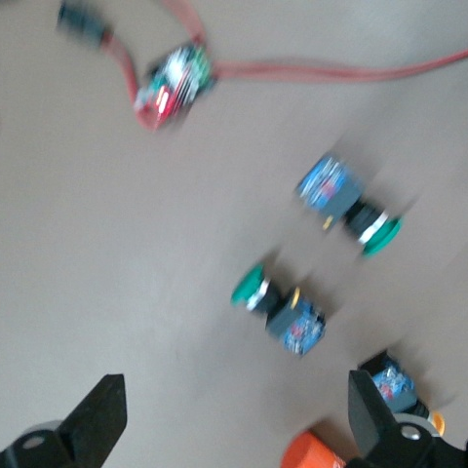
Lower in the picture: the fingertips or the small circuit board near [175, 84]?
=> the fingertips
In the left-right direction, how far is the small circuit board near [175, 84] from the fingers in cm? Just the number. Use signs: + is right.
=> -5.6
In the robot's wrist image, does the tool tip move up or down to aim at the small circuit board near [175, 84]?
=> up
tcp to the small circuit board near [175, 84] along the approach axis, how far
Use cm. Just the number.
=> 13.4
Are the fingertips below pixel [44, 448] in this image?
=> no
